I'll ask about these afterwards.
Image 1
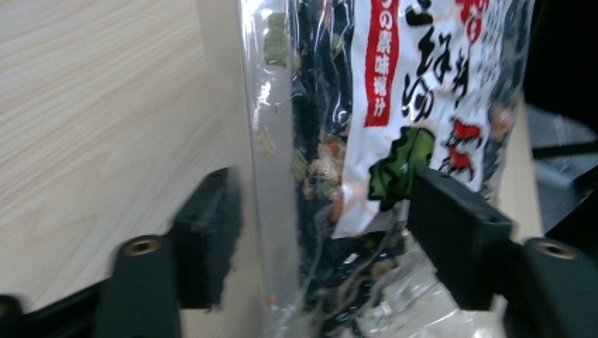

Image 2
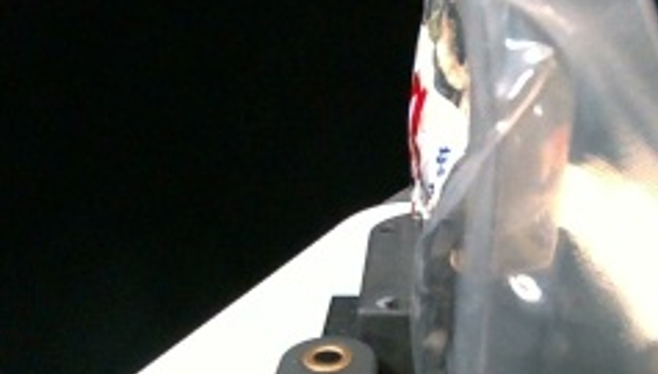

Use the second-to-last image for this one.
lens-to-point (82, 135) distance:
166 mm
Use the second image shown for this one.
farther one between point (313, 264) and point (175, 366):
Point (313, 264)
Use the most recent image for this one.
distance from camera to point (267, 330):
235 mm
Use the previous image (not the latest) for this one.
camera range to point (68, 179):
150 mm
